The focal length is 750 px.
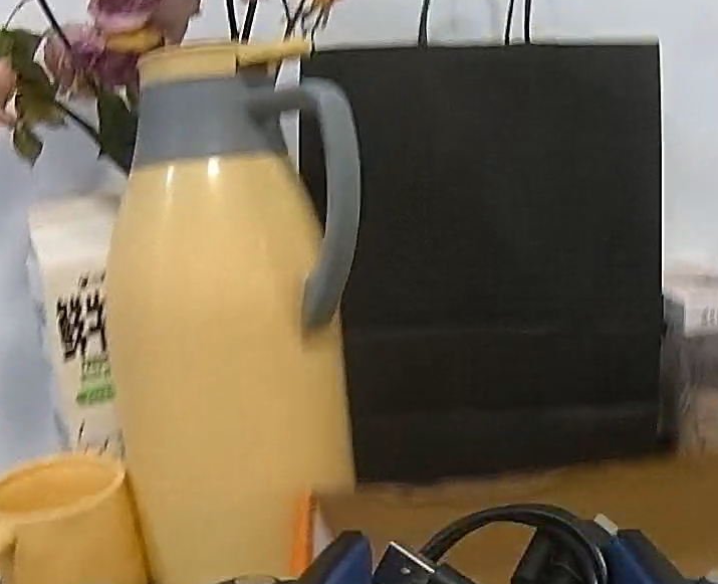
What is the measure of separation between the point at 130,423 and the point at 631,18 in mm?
501

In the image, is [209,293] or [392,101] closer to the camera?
[209,293]

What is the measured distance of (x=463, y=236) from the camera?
517 millimetres

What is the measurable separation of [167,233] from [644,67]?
32.7 centimetres

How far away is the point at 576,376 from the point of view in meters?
0.517

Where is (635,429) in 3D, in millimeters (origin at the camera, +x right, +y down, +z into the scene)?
(201, 100, 515)

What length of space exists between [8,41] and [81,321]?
0.208 m

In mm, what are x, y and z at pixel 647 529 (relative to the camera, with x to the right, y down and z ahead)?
(167, 139, 401)

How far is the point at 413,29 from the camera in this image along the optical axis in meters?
0.597

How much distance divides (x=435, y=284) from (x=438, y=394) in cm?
7.8

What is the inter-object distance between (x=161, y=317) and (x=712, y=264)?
0.473 meters

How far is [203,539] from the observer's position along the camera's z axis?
0.397 meters

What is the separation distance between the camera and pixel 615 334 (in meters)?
0.508

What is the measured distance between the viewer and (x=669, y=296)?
0.489 meters

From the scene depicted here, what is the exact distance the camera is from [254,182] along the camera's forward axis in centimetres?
39.0

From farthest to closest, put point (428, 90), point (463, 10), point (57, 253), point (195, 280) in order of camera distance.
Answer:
point (463, 10), point (428, 90), point (57, 253), point (195, 280)

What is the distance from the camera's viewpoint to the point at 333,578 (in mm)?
113

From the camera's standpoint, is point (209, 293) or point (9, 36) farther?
point (9, 36)

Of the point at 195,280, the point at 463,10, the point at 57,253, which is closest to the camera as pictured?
the point at 195,280

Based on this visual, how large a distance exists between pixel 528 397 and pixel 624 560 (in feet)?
1.353

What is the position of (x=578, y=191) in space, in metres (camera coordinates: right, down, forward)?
(0.149, -0.071, 0.498)

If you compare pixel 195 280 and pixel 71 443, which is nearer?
pixel 195 280

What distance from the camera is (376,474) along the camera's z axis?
54.2 cm
